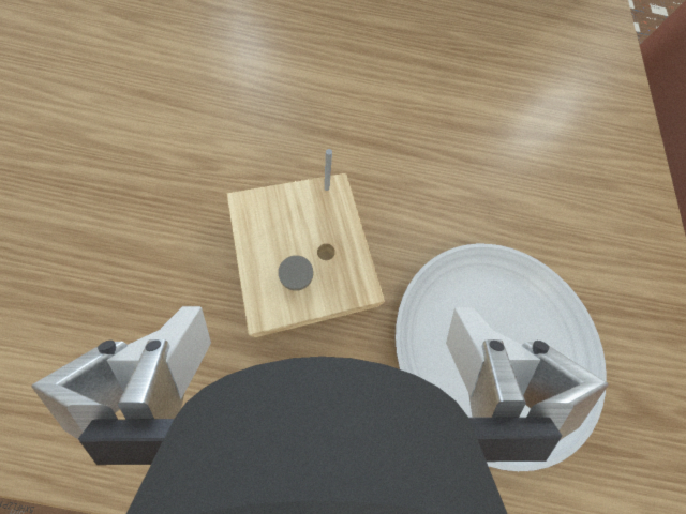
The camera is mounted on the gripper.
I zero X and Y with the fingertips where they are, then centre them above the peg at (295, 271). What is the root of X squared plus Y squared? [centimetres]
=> 5
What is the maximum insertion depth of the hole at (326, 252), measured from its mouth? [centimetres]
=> 2
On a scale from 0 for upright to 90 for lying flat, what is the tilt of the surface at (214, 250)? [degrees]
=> 90
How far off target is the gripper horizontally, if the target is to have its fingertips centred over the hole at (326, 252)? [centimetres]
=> 7
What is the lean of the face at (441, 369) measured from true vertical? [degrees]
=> 90
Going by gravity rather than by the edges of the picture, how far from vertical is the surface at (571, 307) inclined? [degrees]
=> 51
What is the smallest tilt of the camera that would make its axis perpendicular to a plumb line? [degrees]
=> 70
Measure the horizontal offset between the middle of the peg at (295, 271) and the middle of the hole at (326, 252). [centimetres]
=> 3
